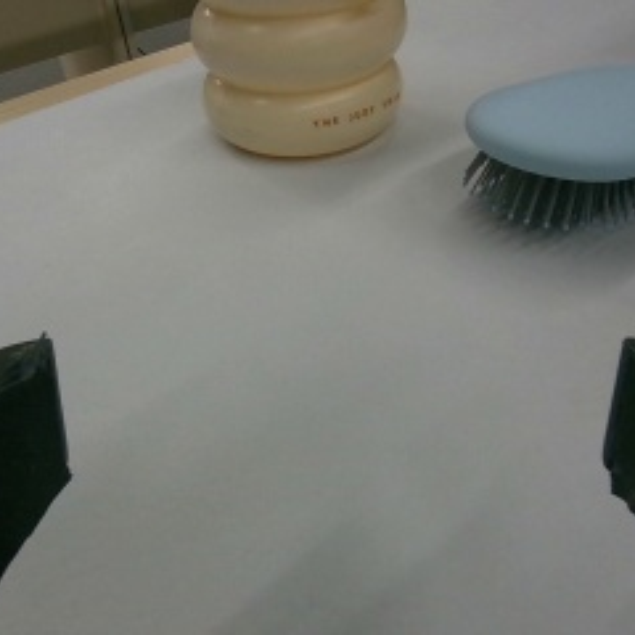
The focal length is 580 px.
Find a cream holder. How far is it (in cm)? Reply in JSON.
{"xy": [302, 85], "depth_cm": 25.5}
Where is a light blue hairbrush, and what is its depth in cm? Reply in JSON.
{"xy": [591, 138], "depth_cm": 20.8}
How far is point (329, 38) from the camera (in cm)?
24.3
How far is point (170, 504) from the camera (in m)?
0.155
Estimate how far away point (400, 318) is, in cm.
20.1
